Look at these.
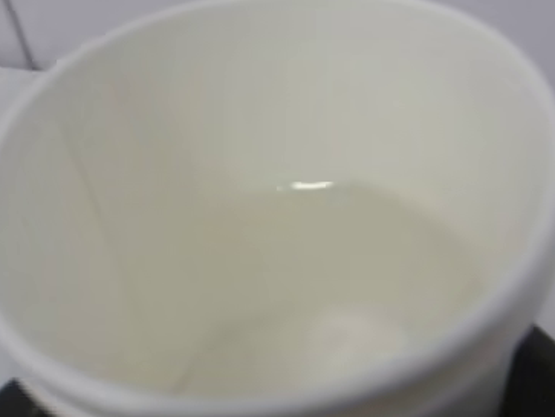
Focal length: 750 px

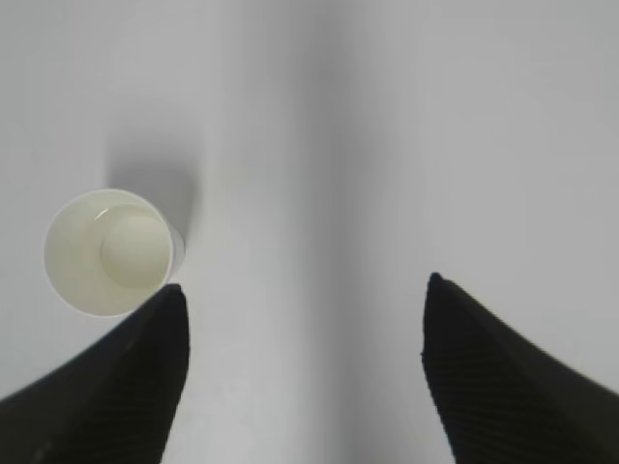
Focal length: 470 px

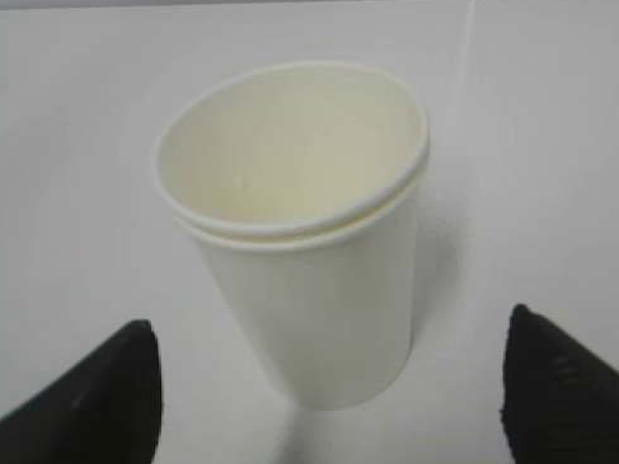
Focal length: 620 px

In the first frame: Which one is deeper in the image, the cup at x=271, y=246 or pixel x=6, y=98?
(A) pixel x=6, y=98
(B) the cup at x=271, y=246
(A) pixel x=6, y=98

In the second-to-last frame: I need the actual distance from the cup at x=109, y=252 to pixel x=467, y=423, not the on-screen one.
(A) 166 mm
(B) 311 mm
(B) 311 mm

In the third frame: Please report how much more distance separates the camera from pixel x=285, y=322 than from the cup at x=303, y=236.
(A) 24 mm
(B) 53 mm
(A) 24 mm

